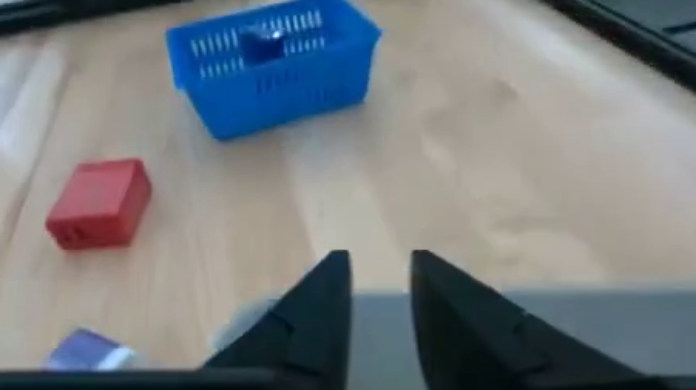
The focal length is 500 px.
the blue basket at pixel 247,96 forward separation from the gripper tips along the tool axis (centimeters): 26.4
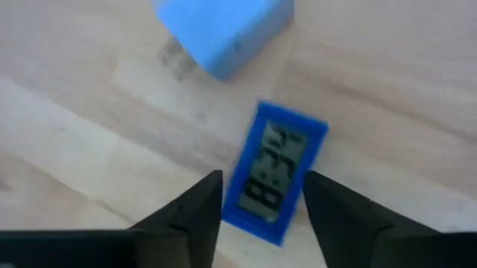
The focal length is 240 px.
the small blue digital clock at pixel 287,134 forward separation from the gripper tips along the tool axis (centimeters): 0.9
